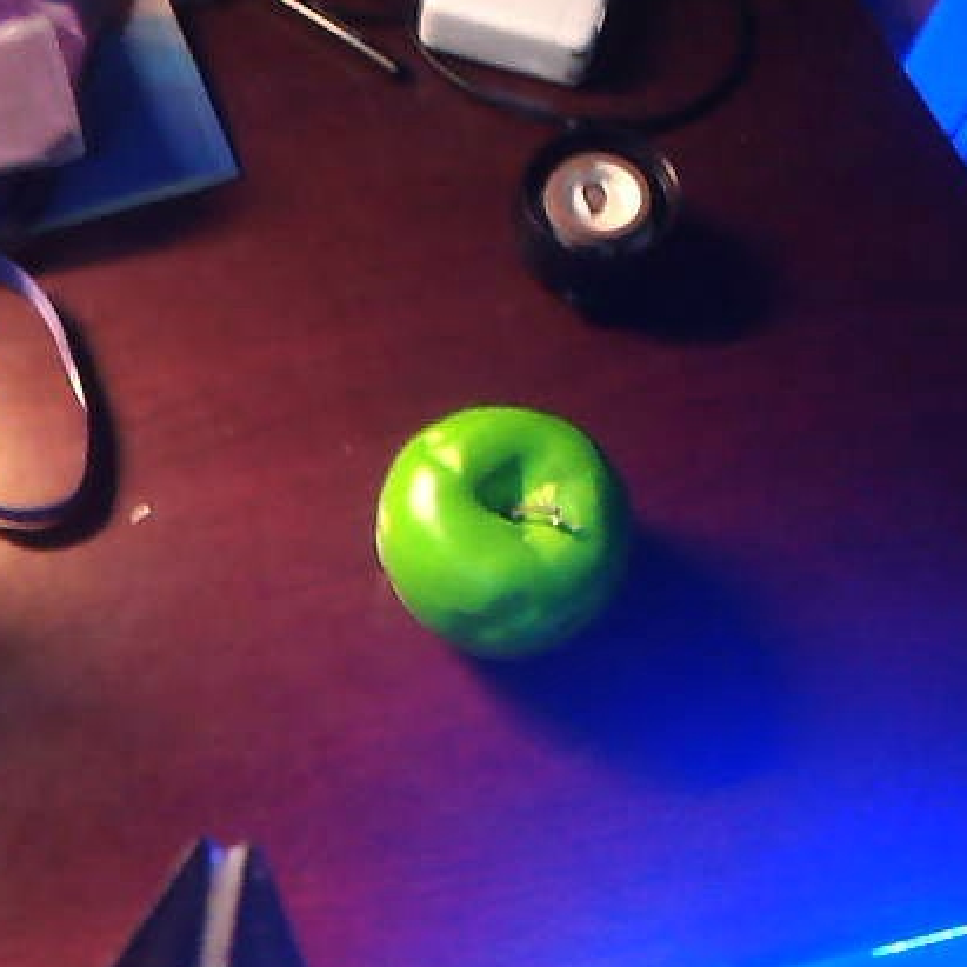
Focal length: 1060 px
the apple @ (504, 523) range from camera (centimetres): 31.3
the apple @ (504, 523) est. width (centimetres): 7.6
